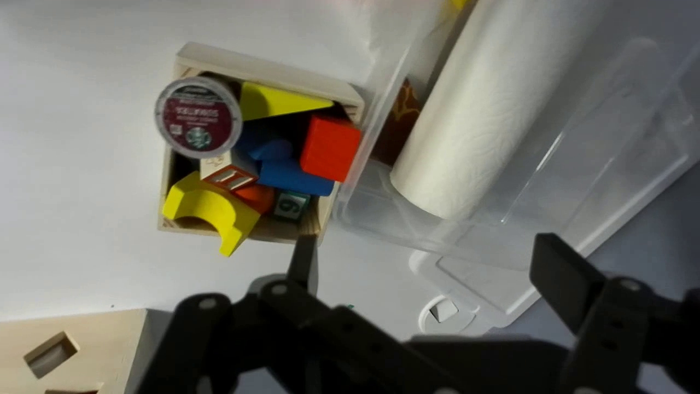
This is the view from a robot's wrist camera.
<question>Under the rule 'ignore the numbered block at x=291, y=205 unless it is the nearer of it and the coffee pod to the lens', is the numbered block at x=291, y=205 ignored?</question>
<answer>yes</answer>
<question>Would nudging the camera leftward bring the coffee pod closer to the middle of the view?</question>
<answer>yes</answer>
